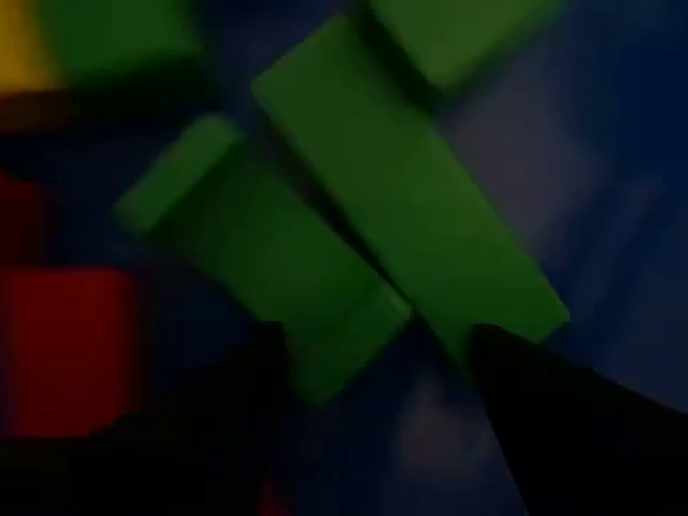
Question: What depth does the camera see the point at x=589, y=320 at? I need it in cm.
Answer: 12.0 cm.

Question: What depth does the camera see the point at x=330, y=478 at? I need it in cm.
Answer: 12.4 cm.

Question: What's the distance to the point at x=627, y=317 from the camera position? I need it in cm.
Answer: 12.0 cm.

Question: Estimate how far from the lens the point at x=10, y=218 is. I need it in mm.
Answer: 110 mm.

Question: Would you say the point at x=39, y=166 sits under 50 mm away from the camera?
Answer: No.

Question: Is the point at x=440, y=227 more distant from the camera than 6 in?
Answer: No.

